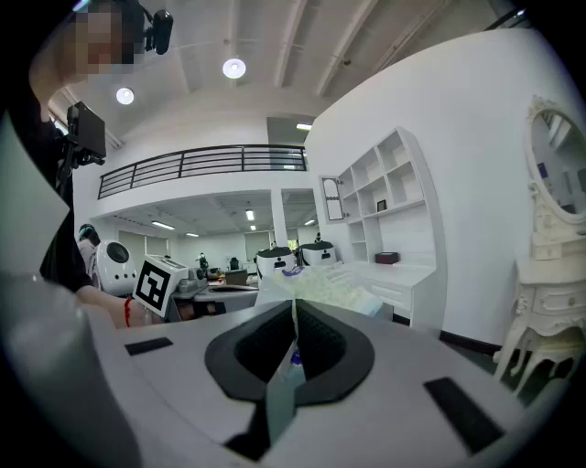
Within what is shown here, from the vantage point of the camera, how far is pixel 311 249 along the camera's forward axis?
2163 mm

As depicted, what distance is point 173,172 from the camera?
2461 mm

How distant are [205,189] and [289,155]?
2.25 metres

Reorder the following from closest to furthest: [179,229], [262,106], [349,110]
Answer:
[349,110]
[262,106]
[179,229]

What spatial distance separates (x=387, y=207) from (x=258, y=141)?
140.01 inches

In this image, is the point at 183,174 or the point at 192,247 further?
the point at 192,247

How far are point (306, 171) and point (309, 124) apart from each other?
2.19 m

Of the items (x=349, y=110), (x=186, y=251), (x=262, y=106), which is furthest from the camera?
(x=186, y=251)

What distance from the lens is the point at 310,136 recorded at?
2.79 meters

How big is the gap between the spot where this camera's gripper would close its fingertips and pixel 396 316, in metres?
1.62

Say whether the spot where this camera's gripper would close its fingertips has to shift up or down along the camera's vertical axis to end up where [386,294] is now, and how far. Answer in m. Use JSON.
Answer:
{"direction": "down", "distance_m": 0.366}

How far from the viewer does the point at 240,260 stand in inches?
255.62

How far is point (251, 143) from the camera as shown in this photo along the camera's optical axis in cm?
321.6

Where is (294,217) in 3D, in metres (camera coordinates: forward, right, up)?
(5.187, -0.024, 0.581)

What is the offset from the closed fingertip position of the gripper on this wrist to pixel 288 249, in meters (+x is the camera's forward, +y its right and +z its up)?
(1.952, -0.085, -0.213)

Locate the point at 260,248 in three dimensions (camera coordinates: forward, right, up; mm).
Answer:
(6539, -1671, -766)

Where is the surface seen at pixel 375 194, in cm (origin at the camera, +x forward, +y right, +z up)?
(146.3, 95.3, 45.2)

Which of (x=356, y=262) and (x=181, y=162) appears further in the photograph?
(x=181, y=162)

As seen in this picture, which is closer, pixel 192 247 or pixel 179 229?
pixel 179 229

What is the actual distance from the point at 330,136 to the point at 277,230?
2.04 m

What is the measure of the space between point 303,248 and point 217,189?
7.129 feet

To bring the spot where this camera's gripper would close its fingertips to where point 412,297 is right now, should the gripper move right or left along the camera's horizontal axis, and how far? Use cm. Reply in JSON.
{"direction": "right", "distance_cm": 67.4}

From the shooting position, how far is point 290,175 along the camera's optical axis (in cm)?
302.6

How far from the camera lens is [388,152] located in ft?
3.65

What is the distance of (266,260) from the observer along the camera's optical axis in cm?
181.2

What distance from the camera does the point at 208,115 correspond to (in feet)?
9.09

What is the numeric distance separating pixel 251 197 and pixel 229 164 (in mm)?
1039
